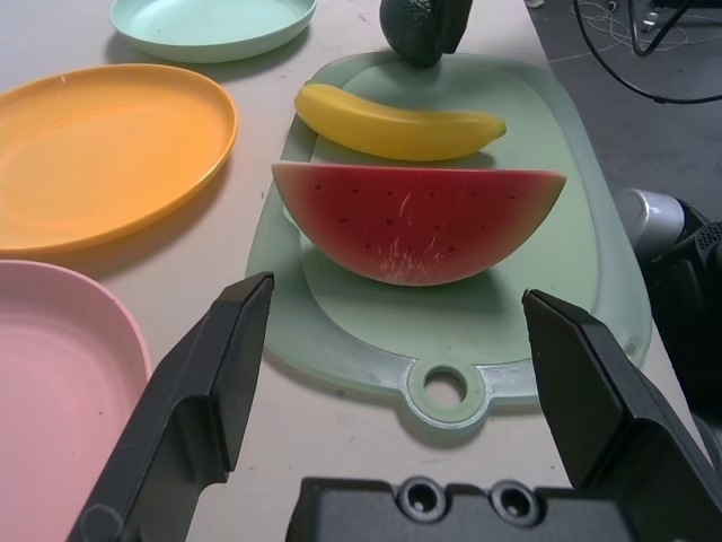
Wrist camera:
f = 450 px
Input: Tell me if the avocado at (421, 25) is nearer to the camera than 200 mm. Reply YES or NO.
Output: NO.
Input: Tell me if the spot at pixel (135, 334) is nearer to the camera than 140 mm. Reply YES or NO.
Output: NO.
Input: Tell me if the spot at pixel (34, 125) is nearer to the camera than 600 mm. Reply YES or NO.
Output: YES.
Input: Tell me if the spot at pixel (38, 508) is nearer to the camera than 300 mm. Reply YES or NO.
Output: YES.
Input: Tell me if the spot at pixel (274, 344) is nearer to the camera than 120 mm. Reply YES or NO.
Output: NO.
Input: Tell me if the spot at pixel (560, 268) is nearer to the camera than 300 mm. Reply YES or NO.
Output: YES.
